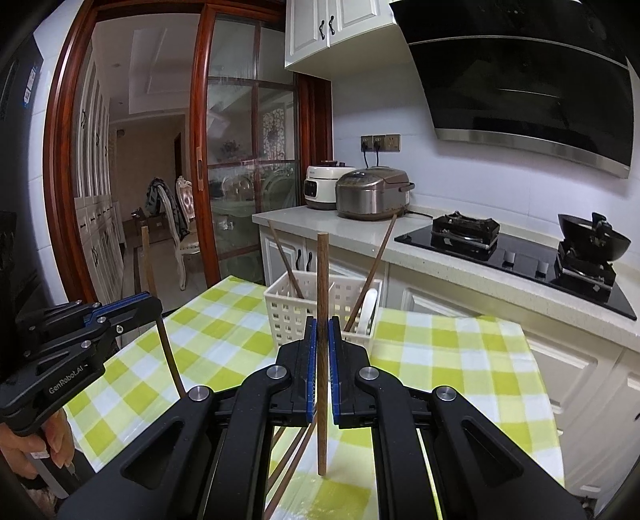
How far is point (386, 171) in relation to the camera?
3.132ft

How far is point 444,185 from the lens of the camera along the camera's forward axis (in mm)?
1019

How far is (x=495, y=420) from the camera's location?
237 millimetres

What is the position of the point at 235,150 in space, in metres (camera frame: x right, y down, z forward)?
(-0.472, -0.621, 1.185)

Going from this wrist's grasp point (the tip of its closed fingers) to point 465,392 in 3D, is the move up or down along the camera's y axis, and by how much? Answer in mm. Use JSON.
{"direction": "down", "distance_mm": 164}

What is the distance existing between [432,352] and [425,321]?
102 millimetres

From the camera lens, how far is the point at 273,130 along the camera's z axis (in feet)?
4.30

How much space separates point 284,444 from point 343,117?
1.56m

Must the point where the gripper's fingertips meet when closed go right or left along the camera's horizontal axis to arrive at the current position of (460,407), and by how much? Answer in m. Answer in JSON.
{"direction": "right", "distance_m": 0.041}

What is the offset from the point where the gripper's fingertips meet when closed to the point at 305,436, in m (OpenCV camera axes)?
(-0.023, 0.184, 0.132)

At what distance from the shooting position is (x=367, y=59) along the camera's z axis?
91.2 cm

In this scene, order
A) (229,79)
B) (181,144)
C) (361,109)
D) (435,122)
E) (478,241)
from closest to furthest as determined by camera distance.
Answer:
1. (478,241)
2. (435,122)
3. (229,79)
4. (361,109)
5. (181,144)

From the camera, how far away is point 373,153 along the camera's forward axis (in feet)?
4.12

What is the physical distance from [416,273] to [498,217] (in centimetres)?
61.0

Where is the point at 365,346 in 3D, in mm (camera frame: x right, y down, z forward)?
(55, 105, 303)

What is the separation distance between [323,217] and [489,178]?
769mm

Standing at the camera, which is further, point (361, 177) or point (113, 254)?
point (113, 254)

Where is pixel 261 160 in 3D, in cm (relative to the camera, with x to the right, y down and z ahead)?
(-35.5, -60.6, 132.4)

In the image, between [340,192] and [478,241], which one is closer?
[478,241]

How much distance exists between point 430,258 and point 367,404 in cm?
57.8

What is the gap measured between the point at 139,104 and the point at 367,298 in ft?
15.81

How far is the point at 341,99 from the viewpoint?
1.28 meters

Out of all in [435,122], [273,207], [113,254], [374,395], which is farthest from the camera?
[113,254]

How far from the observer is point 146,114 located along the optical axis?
306.9cm

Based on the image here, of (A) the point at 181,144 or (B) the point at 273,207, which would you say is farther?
(A) the point at 181,144

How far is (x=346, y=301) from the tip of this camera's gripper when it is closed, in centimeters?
25.0

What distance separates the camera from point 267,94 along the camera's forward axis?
1191mm
